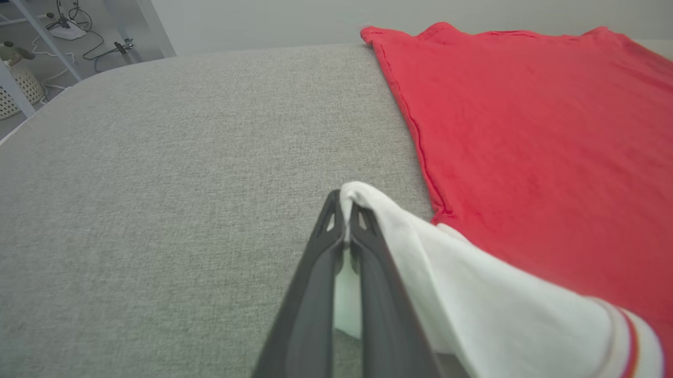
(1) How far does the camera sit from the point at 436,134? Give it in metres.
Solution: about 0.180 metres
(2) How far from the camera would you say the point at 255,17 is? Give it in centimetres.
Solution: about 48.8 centimetres
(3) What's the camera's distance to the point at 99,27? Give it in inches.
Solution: about 53.3 inches
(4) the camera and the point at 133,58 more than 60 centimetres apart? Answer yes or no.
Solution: yes
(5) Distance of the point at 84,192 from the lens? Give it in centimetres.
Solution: about 16.8 centimetres
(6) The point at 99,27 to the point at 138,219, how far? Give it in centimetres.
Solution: about 191.0 centimetres
